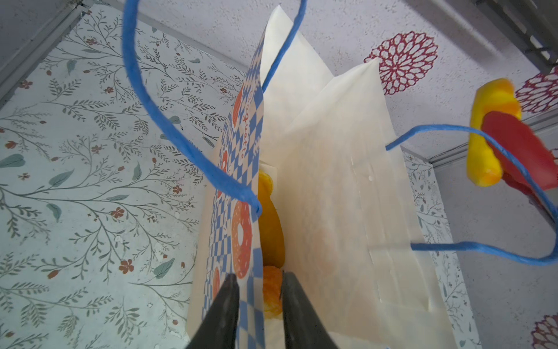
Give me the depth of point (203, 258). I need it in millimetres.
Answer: About 271 millimetres.
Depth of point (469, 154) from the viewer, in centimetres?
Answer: Somewhere near 25 centimetres.
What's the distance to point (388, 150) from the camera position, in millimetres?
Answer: Roughly 164 millimetres.
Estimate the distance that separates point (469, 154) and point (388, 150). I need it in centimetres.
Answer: I get 18 centimetres.
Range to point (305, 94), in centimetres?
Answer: It's 23 centimetres away.
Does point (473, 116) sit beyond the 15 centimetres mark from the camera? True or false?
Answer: True
